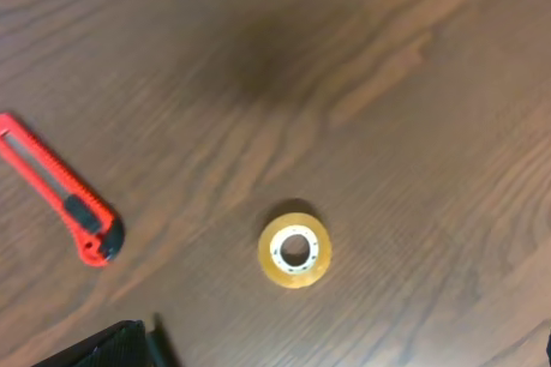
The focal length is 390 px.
Q: Would nudging the camera leftward bring the box cutter closer to the middle of the view?
A: Yes.
Q: Looking through the back of a transparency of this image, is the yellow tape roll on the right or left of the box cutter?
A: Left.
